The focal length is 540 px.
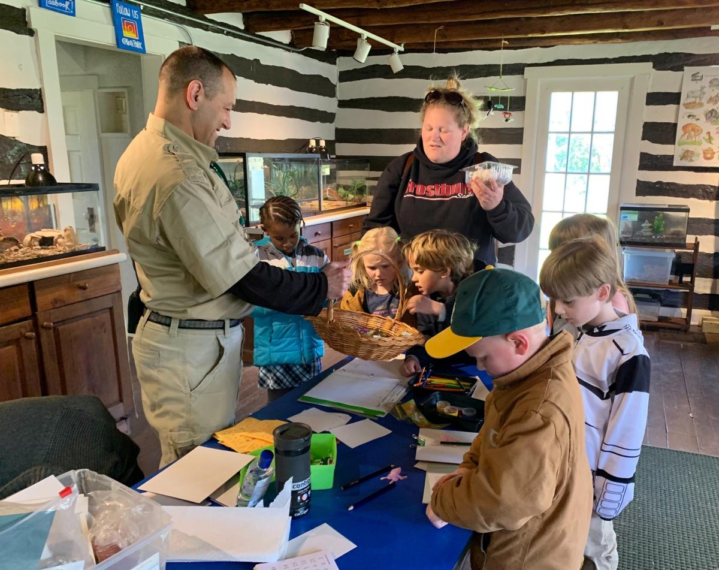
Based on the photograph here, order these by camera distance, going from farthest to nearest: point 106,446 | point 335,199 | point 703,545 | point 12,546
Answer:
1. point 335,199
2. point 703,545
3. point 106,446
4. point 12,546

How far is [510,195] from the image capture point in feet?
7.23

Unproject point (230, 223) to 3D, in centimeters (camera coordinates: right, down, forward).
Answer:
(-35, -17, 147)

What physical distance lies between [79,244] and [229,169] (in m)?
1.32

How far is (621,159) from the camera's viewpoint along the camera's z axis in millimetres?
5094

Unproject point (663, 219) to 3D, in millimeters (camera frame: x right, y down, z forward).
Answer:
(2763, -599, 4906)

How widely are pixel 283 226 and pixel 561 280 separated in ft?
4.13

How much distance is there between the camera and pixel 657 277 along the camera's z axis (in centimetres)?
491

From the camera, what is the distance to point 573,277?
163cm

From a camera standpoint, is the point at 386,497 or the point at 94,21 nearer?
the point at 386,497

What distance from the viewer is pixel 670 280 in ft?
16.4

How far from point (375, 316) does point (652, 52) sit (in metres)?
4.58

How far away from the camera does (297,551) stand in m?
1.02

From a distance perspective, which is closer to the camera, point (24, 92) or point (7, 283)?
point (7, 283)

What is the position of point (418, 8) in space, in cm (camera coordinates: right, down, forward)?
(47, -219, 428)

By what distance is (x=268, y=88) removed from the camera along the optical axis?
4.84 meters

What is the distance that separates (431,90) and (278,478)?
1673mm

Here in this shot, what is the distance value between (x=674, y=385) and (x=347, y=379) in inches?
116

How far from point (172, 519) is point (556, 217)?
517cm

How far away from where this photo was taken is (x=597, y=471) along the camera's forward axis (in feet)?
5.17

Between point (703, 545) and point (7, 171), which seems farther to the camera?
point (7, 171)

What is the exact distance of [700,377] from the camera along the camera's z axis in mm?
3855

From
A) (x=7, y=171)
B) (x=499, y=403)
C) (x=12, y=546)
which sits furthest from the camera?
(x=7, y=171)
